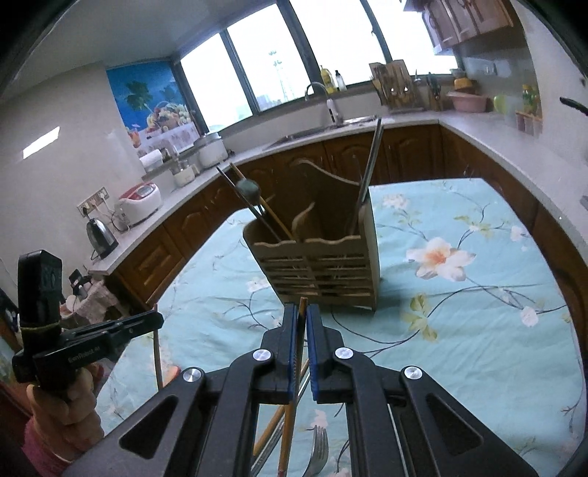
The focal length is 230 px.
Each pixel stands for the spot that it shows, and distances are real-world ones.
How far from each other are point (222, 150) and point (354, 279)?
78.83 inches

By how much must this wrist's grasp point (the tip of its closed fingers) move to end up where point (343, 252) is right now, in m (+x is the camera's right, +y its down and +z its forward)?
(0.046, -0.034, 0.107)

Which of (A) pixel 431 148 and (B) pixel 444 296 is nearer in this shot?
(B) pixel 444 296

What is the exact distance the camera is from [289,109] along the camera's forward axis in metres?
1.71

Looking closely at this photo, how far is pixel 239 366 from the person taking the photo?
0.07 metres

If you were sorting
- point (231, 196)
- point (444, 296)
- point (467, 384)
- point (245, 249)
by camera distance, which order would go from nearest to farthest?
point (467, 384) → point (444, 296) → point (245, 249) → point (231, 196)

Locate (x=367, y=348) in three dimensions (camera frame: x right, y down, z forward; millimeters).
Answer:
(79, 113, 237)

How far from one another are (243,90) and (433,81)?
1.73 meters

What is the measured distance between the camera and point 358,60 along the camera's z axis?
1391mm

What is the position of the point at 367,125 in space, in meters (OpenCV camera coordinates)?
(0.415, -0.758, 1.179)

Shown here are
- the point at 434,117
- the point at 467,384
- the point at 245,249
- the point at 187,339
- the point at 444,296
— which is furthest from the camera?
the point at 434,117

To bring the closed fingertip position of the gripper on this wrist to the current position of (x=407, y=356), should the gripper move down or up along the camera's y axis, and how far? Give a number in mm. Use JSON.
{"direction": "down", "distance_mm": 81}

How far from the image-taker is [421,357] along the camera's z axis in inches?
7.93

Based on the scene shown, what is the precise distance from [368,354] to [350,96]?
74.37 inches

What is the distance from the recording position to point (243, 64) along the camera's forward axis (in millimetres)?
1605

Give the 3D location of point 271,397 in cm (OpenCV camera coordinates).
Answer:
(-0.9, 5.0, 6.5)

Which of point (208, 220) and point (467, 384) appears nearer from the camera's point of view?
point (467, 384)

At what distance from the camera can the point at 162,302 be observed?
0.46 m

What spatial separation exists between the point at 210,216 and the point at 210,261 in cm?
95.6

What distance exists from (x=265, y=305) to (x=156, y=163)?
177.7cm

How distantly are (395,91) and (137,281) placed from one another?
2.01 metres

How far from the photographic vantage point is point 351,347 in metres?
0.25

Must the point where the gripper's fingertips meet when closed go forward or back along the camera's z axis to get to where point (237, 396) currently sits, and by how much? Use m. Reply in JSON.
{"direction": "back", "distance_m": 0.073}

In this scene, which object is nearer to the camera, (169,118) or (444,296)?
(444,296)

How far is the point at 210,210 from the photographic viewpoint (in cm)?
137.4

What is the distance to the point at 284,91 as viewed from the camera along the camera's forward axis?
1.74 m

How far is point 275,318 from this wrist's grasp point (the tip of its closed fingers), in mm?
205
